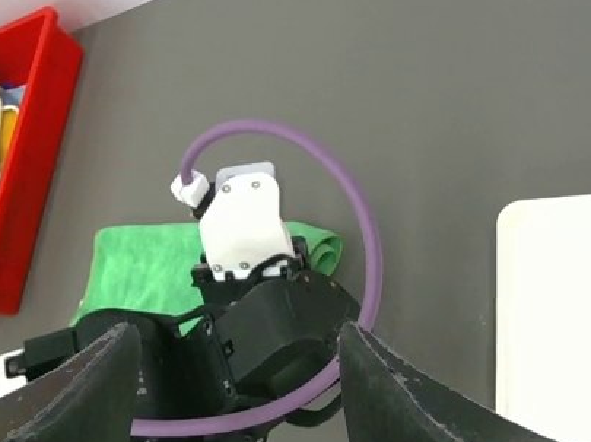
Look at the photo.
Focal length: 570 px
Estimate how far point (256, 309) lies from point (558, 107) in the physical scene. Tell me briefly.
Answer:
In the real scene, point (558, 107) and point (256, 309) are separated by 33.1 centimeters, point to point.
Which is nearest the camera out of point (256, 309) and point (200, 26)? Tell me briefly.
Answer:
Comparing point (256, 309) and point (200, 26), the smaller distance from the camera belongs to point (256, 309).
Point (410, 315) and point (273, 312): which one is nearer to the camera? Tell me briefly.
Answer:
Of point (273, 312) and point (410, 315), the one nearer the lens is point (273, 312).
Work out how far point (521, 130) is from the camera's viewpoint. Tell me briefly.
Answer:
In this image, the depth of point (521, 130) is roughly 48.2 centimeters.
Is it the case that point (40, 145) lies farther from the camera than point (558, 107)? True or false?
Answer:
true
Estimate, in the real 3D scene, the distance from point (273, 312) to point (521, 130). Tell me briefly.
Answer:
The direct distance between point (273, 312) and point (521, 130) works out to 31.0 centimeters.
